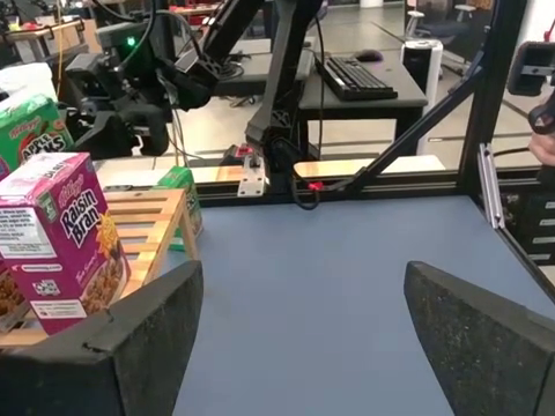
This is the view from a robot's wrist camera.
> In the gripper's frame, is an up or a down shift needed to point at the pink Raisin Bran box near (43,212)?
Down.
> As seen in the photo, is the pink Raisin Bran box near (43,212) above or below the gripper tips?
Above.
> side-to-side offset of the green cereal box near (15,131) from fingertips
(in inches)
Left: 10.0 inches.
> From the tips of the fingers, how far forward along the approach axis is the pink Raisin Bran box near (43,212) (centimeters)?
11.4 centimeters.
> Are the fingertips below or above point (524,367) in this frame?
Above.
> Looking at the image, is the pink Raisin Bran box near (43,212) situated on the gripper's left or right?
Left.
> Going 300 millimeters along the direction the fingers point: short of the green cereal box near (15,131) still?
No.
